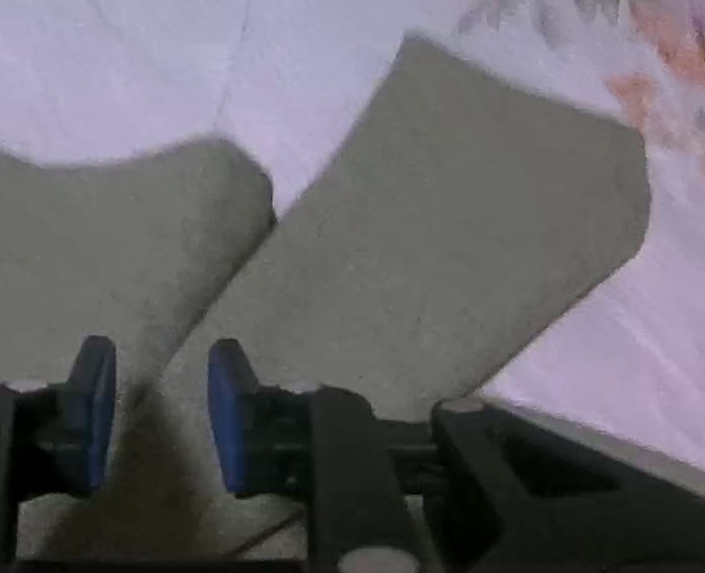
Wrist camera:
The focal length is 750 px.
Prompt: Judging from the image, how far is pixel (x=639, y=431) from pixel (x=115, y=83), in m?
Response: 0.271 metres

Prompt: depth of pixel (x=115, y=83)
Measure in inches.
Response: 12.8 inches

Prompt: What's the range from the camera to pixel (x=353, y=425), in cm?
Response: 9.6 centimetres

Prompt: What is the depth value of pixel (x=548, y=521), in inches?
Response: 2.8 inches

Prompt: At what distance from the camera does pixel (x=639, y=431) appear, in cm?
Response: 26.0 centimetres

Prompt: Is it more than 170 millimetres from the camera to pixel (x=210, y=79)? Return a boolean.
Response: true

